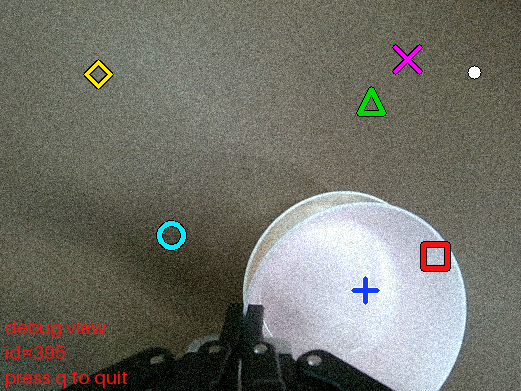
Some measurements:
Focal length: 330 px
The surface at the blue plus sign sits 20.0 centimetres from the camera.
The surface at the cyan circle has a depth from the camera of 22.7 centimetres.
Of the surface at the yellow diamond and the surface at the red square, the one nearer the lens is the surface at the red square.
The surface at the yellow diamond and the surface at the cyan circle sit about 11.5 centimetres from each other.
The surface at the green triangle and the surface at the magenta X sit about 4.2 centimetres from each other.
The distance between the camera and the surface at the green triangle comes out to 24.0 centimetres.
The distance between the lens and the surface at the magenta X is 24.1 centimetres.
